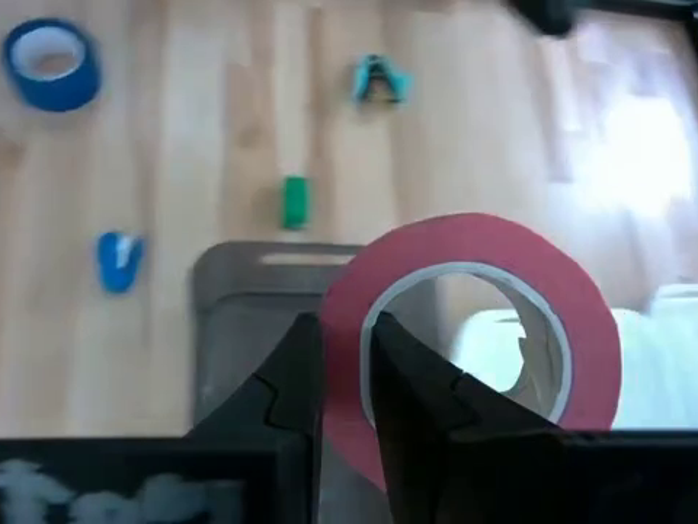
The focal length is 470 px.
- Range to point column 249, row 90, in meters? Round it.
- 0.37 m.
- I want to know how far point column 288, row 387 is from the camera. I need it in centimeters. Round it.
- 7 cm.
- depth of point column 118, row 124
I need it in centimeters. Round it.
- 33 cm.
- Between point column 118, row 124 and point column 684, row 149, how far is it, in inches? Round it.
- 21 in.
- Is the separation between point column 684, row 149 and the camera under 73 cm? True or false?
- True.
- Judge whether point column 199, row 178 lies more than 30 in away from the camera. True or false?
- False.
